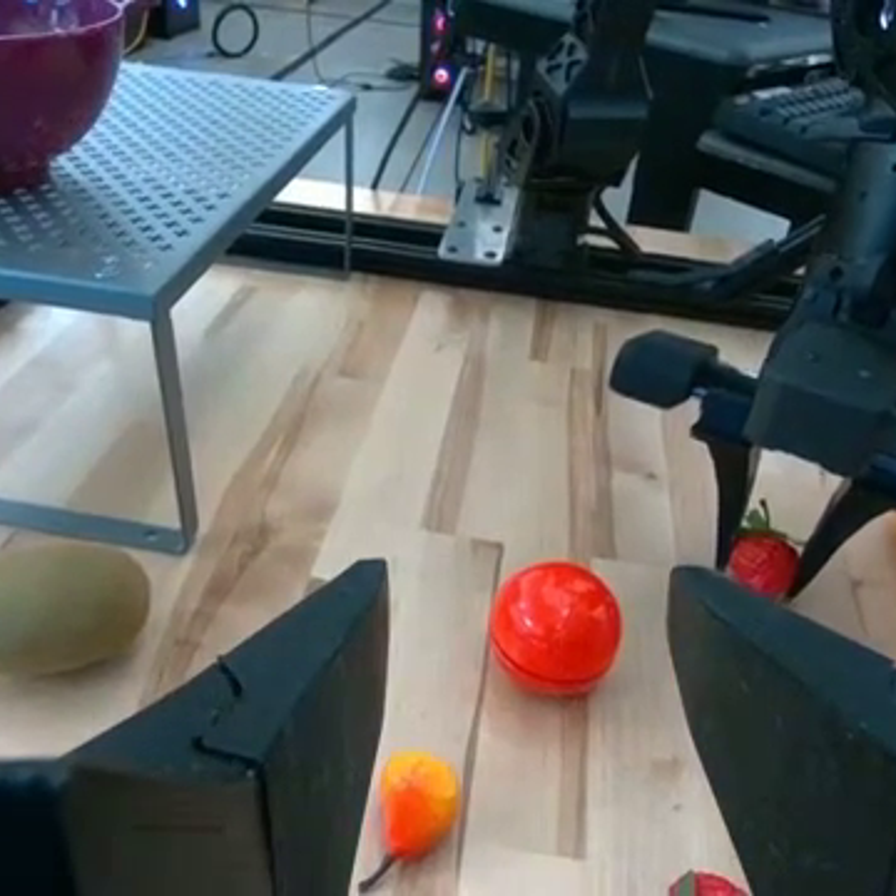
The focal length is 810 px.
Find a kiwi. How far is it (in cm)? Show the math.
Position in the image: (48, 606)
Edges: (42, 545), (55, 674)
Span in the image = √((55 - 42)² + (674 - 545)²) = 130 px
True span ≈ 4.9 cm
Depth = focal length · true span / span in the image = 810 · 4.9 / 130 = 30.5 cm
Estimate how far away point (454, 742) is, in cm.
31.4
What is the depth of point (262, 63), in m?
4.10
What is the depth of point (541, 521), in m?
0.42
